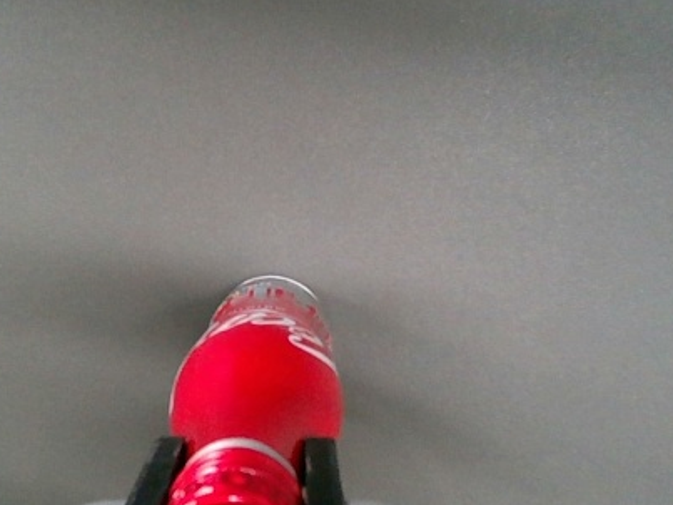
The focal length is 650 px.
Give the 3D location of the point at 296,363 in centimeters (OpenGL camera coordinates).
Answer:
(-1.1, -3.0, -17.1)

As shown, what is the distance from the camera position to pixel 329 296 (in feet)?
0.946

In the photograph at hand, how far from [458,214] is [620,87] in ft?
0.280

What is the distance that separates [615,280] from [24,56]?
0.917ft

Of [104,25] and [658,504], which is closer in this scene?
[104,25]

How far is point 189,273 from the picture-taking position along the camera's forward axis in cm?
28.7

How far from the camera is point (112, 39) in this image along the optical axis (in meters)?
0.277

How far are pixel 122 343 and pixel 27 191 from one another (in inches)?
3.24

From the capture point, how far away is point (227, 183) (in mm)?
283

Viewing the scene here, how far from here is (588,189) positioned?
286 mm

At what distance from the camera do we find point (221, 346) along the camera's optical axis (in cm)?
17.5

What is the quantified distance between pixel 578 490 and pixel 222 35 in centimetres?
25.7

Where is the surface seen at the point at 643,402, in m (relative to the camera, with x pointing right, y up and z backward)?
(0.134, -0.066, -0.295)

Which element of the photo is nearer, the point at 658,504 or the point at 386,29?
the point at 386,29

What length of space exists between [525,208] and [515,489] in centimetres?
12.7

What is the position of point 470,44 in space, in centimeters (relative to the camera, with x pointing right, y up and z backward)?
(5.6, 8.9, -27.9)

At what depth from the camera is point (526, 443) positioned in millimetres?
297

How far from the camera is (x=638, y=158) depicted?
285 mm

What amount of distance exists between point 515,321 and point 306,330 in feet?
0.425

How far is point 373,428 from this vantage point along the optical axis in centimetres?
29.5
